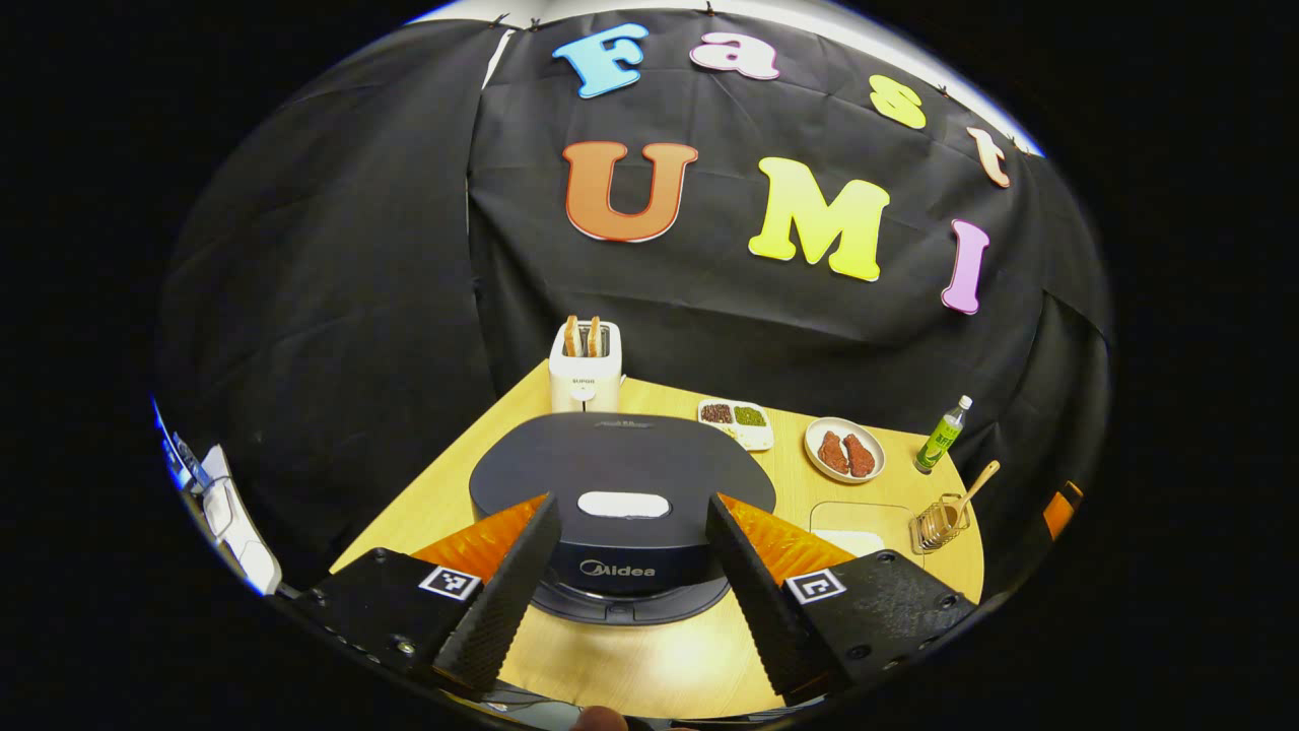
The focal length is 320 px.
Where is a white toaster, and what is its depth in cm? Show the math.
Position in the image: (586, 367)
Endpoints: (549, 367), (621, 366)
Size in pixels = √((621 − 549)² + (367 − 366)²) = 72 px
Physical size ≈ 11.1 cm
Distance = focal length × physical size ÷ size in pixels = 320 × 11.1 ÷ 72 = 49.3 cm
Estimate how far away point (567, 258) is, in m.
0.718
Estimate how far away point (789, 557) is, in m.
0.086
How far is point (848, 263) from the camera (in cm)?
60.4
